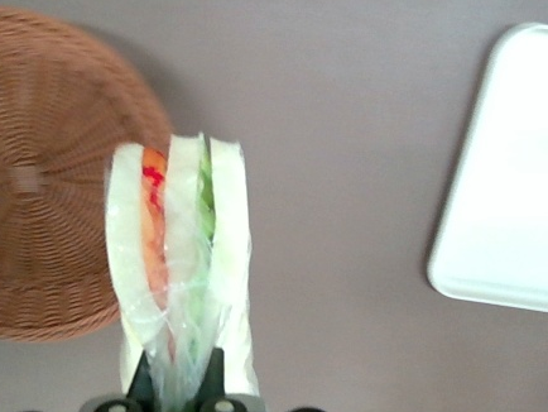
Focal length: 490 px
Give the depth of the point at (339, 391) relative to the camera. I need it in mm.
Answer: 545
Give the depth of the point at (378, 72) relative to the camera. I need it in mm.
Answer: 435
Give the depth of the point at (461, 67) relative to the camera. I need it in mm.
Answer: 437
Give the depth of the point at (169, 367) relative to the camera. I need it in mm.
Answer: 142
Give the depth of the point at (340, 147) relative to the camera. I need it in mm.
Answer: 455
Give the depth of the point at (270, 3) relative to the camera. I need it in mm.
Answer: 411
